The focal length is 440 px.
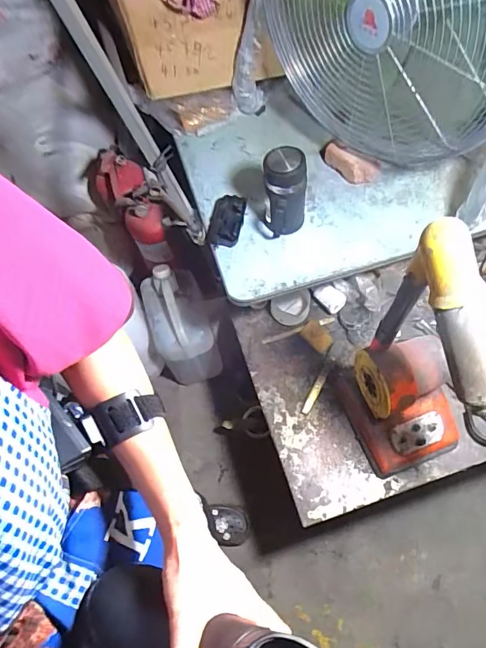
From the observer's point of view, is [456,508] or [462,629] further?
[456,508]

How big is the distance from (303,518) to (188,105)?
2.829ft

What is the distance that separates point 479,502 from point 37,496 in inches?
48.74

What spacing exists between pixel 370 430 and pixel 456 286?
1.391 feet

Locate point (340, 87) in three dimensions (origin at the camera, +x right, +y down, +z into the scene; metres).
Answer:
(0.188, -0.426, 0.869)

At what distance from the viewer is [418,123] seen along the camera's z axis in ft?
2.603

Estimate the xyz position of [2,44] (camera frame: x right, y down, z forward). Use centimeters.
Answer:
(-54.1, -62.8, 120.7)

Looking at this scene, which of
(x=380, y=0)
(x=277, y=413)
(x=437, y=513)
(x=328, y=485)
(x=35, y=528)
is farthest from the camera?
(x=437, y=513)

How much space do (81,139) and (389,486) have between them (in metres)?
1.193

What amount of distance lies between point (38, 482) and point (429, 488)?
45.31 inches

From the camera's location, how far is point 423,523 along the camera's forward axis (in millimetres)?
1092

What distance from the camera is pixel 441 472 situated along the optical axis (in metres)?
0.817

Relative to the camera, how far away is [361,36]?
0.709 metres

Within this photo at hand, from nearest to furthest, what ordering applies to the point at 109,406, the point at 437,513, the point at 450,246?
1. the point at 109,406
2. the point at 450,246
3. the point at 437,513

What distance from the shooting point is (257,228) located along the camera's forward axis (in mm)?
915

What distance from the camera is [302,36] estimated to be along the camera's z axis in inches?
32.17

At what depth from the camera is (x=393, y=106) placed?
822mm

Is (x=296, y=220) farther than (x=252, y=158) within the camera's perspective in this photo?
No

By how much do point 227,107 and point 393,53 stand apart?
0.388m

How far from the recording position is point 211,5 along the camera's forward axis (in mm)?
843

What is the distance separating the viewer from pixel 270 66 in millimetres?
943

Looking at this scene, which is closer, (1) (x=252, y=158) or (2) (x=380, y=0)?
(2) (x=380, y=0)

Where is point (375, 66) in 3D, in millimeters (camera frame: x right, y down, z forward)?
(221, -407, 758)
